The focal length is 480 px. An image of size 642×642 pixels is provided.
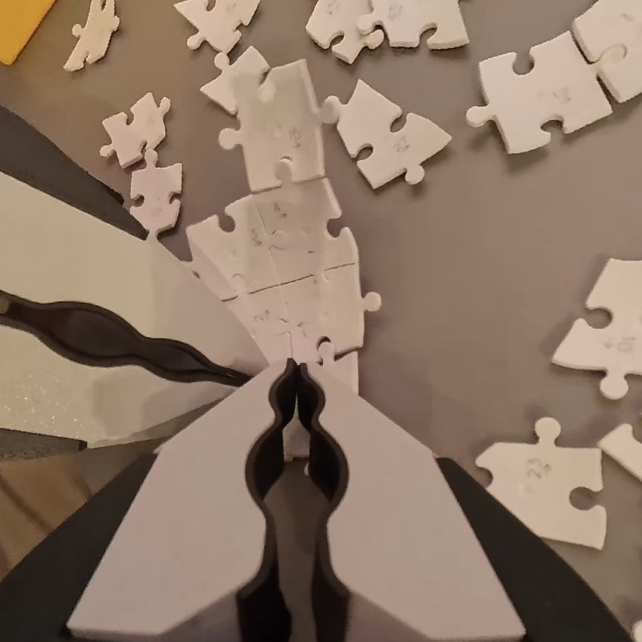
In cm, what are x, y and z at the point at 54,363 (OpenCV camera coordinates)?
(-7.0, 1.2, 12.1)

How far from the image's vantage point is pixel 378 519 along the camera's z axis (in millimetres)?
77

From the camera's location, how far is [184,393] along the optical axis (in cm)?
13.4

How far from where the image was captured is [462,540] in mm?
73

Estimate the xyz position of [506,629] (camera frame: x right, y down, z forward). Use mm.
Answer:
(25, 42, 59)

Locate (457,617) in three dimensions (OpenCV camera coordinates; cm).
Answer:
(1.9, 4.1, 6.0)

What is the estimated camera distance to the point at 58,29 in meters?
0.280

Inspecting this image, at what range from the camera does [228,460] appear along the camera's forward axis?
0.089m

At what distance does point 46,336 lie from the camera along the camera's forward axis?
121 mm

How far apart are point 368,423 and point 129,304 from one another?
73 mm

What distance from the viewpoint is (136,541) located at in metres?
0.069

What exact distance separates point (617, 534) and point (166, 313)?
127 millimetres

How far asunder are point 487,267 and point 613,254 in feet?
0.097

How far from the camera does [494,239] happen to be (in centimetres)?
14.4

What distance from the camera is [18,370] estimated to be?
0.386 ft
